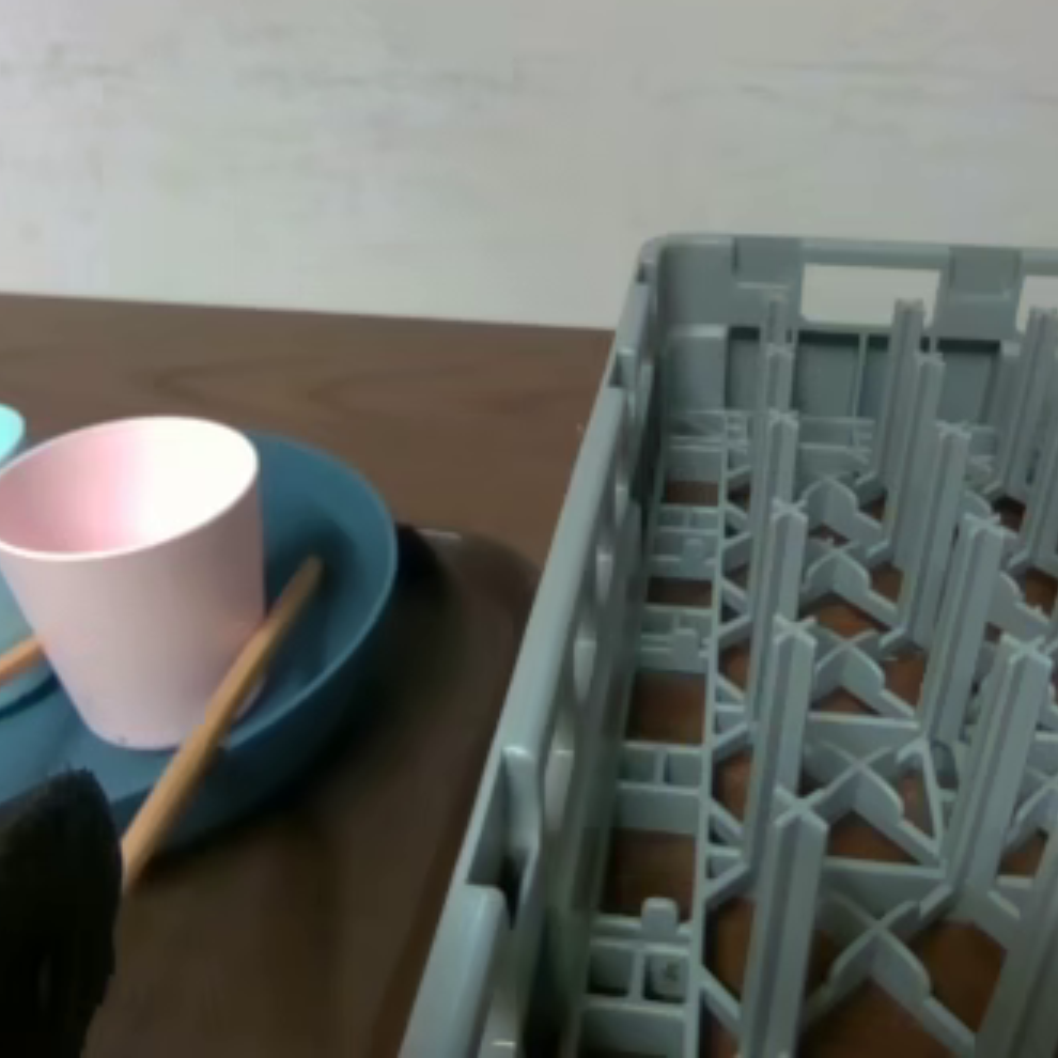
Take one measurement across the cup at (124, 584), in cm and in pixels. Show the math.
Physical size: about 6.9 cm
Edge pixels: (35, 634), (257, 512)
Size in the image = sqrt((257 - 35)^2 + (634 - 512)^2) = 253 px
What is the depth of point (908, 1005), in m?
0.248
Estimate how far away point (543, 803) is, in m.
0.201
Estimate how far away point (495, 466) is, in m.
0.486
